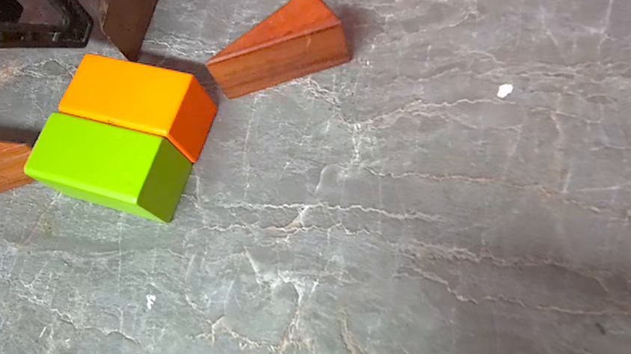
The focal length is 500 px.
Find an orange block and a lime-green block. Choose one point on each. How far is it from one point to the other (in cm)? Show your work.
Orange block: pixel (147, 99), depth ≈ 22.4 cm
Lime-green block: pixel (113, 166), depth ≈ 21.5 cm
Difference across the image ≈ 3.1 cm
Depth difference = 22.4 − 21.5 = 0.9 cm
Total distance = √(difference across the image² + depth difference²) = √(3.1² + 0.9²) = 3.2 cm
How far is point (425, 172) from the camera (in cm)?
22.4
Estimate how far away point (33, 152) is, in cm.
22.4
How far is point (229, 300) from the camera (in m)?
0.217
